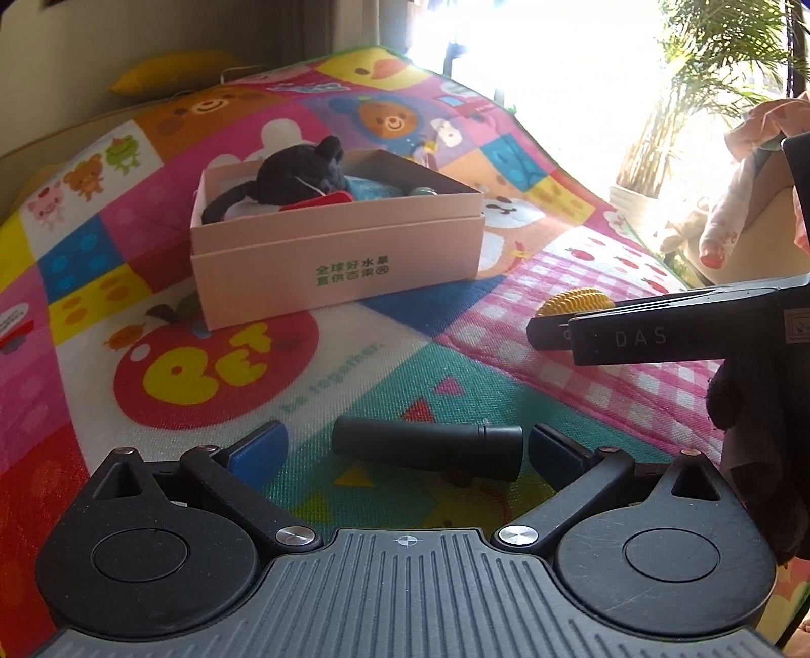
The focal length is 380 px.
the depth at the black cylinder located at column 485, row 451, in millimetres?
130 mm
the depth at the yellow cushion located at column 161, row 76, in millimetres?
655 mm
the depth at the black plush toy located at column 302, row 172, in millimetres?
263 mm
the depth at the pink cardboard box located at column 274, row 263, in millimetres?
211 mm
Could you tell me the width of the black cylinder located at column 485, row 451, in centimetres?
1.9 cm
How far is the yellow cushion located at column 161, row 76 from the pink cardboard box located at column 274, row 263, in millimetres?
950 mm
